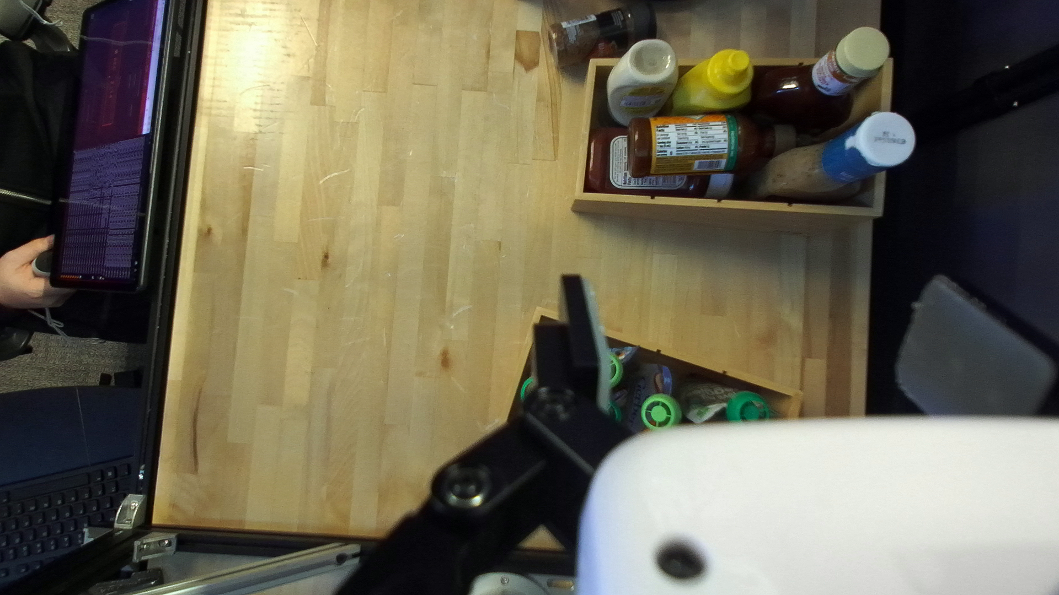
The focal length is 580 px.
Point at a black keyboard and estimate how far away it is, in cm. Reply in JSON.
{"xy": [53, 504], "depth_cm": 80.2}
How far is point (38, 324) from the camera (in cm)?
103.9
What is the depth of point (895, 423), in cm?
9.2
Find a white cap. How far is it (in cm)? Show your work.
Location: (884, 137)
Opposite edges: (861, 122), (908, 156)
Size in pixels = √((908 − 861)² + (156 − 122)²) = 58 px
Actual size ≈ 4.3 cm
Depth = focal length × actual size ÷ size in pixels = 580 × 4.3 ÷ 58 = 43.0 cm
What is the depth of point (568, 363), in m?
0.13
